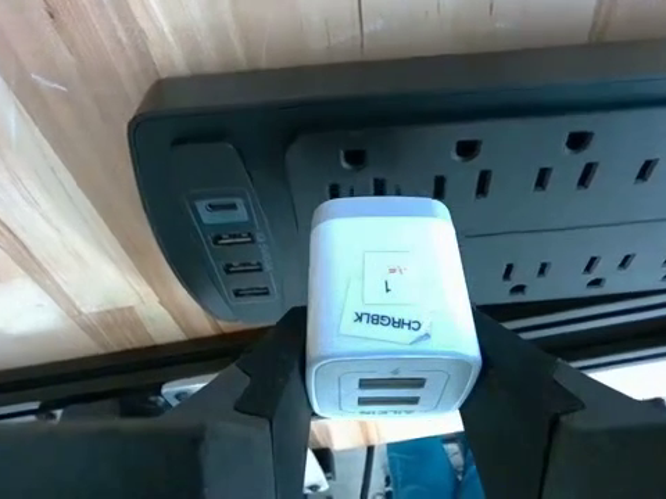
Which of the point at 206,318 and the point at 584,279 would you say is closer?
the point at 584,279

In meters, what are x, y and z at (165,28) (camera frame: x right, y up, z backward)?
(-0.048, 0.063, -0.129)

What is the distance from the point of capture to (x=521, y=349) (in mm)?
80

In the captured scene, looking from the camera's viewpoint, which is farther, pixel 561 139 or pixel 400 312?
pixel 561 139

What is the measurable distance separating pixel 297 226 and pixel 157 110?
5.2cm

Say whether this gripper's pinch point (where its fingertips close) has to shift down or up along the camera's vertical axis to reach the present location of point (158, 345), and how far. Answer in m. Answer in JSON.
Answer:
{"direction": "down", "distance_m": 0.032}

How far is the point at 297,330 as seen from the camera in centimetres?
9.0

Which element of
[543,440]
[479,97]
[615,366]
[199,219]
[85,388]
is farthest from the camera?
[615,366]

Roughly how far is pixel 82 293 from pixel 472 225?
171mm

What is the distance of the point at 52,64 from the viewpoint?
0.13m

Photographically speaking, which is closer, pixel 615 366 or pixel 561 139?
pixel 561 139

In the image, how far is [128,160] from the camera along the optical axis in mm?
159

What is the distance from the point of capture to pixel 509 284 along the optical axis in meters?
0.17

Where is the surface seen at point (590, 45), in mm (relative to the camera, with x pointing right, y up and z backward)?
(79, 63, -136)

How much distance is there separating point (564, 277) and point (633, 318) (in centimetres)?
8.2

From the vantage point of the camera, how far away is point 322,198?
135 mm

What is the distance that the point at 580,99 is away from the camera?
0.12 m

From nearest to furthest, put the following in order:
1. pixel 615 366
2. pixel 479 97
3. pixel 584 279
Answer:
pixel 479 97, pixel 584 279, pixel 615 366

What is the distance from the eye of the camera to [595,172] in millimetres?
134

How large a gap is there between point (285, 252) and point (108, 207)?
73mm

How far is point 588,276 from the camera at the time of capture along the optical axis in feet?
0.56

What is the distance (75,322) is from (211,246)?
114 mm

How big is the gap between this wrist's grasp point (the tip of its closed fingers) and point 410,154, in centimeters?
4.9

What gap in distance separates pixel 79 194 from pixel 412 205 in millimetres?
131

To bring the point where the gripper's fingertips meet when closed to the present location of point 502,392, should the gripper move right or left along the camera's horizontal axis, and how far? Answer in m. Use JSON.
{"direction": "right", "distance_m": 0.018}

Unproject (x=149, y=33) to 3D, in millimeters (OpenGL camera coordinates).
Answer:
(-53, 62, -130)

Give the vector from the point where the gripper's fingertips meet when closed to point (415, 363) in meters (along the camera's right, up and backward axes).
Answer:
(0.001, -0.001, 0.030)
